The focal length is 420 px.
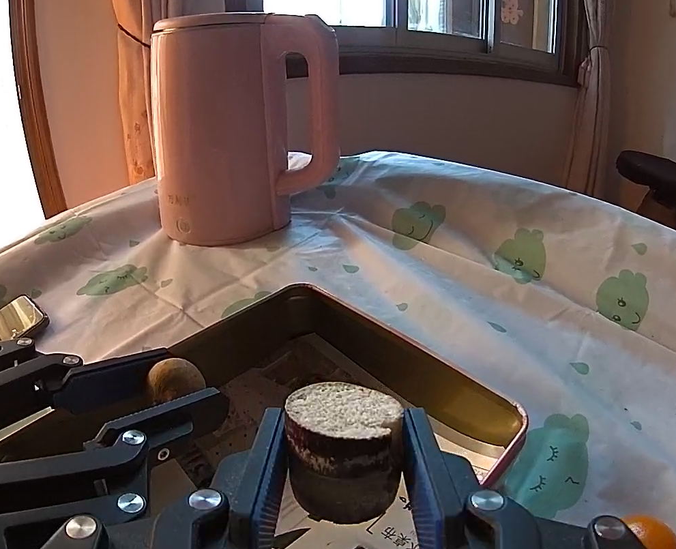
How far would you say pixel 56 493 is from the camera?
0.269 feet

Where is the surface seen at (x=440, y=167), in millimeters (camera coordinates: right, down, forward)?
(99, -106, 393)

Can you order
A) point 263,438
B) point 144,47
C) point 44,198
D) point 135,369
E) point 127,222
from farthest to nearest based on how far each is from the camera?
point 44,198 > point 144,47 > point 127,222 > point 135,369 > point 263,438

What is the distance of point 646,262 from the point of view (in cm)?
27.1

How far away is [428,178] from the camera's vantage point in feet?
1.26

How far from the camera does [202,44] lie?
29.8 centimetres

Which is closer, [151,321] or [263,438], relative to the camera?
[263,438]

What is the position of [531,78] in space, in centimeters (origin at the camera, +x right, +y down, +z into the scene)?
(86.7, -90.9, 161.5)

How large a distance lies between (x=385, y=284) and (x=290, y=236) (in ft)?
0.40

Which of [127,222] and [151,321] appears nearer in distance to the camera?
[151,321]

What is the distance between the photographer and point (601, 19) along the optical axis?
1513 mm

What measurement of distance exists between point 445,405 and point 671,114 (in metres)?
2.48

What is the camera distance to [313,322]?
0.824 feet

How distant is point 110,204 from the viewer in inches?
16.62

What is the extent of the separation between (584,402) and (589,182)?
220.8 cm

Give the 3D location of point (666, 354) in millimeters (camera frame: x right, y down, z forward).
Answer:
(241, 53, 234)

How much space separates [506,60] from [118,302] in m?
1.82

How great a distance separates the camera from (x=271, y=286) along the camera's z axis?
0.32 meters

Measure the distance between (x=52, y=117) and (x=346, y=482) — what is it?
1075 millimetres

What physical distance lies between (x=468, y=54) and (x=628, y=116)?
1237 millimetres

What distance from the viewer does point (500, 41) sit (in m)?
1.54

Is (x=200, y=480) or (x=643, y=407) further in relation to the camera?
(x=643, y=407)

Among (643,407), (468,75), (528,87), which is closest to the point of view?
(643,407)
